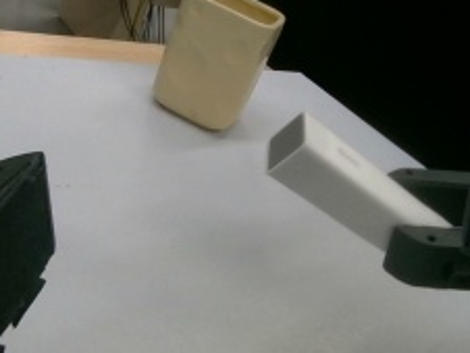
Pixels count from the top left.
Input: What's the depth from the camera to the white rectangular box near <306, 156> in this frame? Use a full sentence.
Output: The white rectangular box near <306, 156> sits 14.4 centimeters from the camera.
